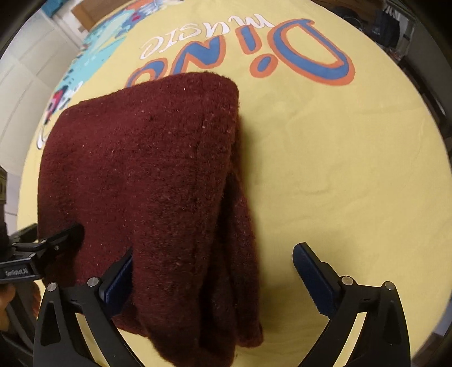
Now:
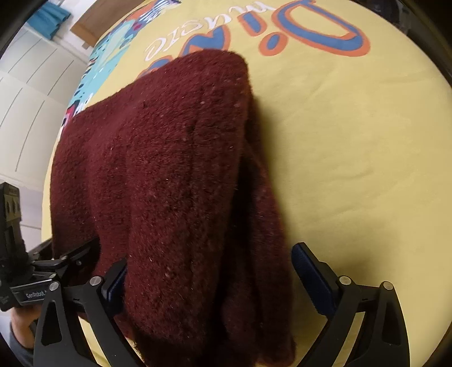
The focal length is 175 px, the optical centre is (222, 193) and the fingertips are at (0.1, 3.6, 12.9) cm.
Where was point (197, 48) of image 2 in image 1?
[193, 58]
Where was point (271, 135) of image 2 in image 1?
[248, 152]
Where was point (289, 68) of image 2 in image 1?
[274, 92]
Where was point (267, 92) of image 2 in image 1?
[251, 113]
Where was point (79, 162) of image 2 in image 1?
[67, 154]
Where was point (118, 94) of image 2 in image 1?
[115, 95]
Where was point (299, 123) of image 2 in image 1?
[274, 143]
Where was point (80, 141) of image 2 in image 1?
[70, 134]
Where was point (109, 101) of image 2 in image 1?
[105, 100]
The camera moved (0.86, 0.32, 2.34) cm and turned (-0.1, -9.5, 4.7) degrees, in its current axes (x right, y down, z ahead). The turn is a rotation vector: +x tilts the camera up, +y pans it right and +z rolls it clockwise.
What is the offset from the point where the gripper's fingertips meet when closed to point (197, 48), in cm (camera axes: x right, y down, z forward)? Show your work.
In image 1: (193, 58)
Lens distortion: too large to triangulate
Depth ≈ 17.5 cm
Right of the camera ≈ -3.3 cm
Down from the camera ≈ -19.7 cm
From the fingertips = (right, down, depth) - fingertips = (-3.3, -19.7, 17.5) - (0.1, 3.6, 12.9) = (-3.4, -23.3, 4.6) cm
Between the fingers? no
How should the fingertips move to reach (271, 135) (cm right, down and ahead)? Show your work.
In image 1: (248, 152)
Lens distortion: too large to triangulate
Depth ≈ 11.8 cm
Right of the camera ≈ 3.5 cm
Down from the camera ≈ -4.1 cm
From the fingertips = (right, down, depth) - fingertips = (3.5, -4.1, 11.8) - (0.1, 3.6, 12.9) = (3.4, -7.7, -1.1) cm
Between the fingers? no
